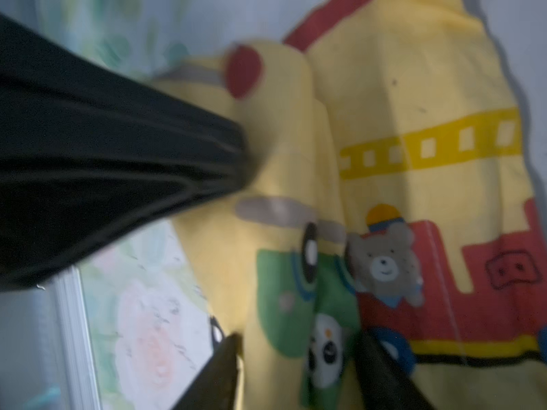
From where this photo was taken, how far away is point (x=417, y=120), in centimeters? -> About 7.9 cm.
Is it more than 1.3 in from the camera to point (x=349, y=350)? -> Yes.
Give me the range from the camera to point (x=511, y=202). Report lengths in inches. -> Point (x=511, y=202) sits about 2.7 in away.
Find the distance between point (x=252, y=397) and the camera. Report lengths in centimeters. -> It's roughly 7.2 cm from the lens.
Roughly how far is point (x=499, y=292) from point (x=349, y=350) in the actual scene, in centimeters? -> Straight line: 5.3 cm.
